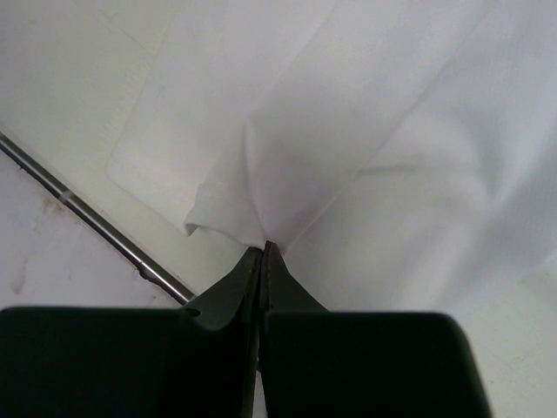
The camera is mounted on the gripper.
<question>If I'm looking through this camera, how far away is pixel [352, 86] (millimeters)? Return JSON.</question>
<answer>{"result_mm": 141}</answer>
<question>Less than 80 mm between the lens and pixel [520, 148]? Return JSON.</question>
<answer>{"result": false}</answer>
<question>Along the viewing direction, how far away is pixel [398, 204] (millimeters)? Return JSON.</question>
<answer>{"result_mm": 152}</answer>
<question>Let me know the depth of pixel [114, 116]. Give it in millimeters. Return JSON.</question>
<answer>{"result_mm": 171}</answer>
